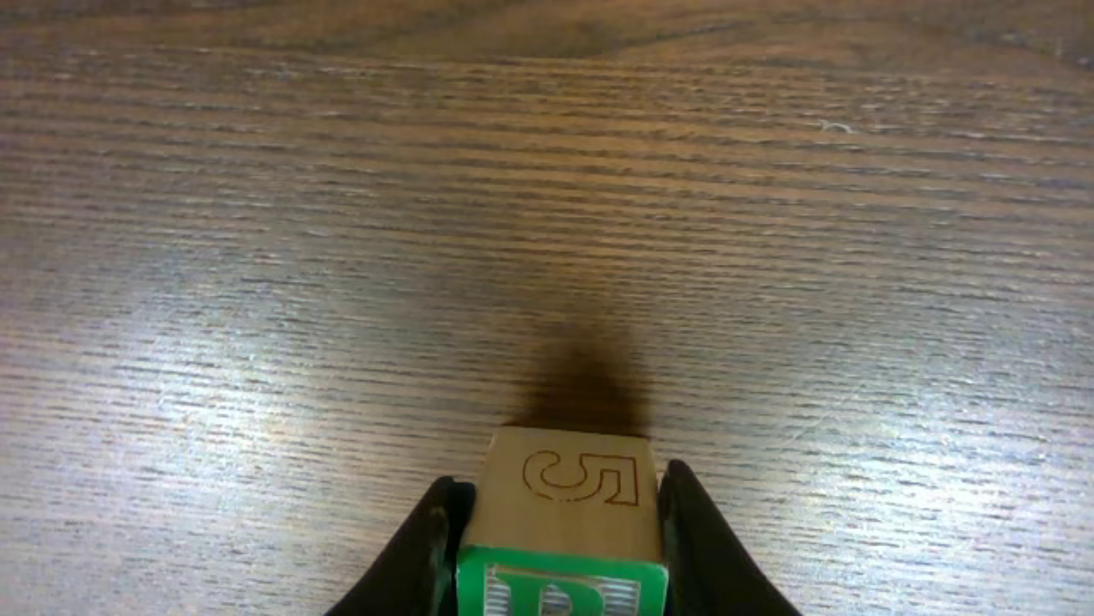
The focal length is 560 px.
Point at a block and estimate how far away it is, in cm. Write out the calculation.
Pixel: (559, 550)
Edge pixels: (470, 521), (657, 521)
Size in pixels = 657 - 470 = 187 px
Physical size: about 2.7 cm
Depth = focal length * physical size / size in pixels = 560 * 2.7 / 187 = 8.1 cm
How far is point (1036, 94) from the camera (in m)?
0.080
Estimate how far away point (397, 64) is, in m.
0.088
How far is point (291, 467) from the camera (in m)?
0.117
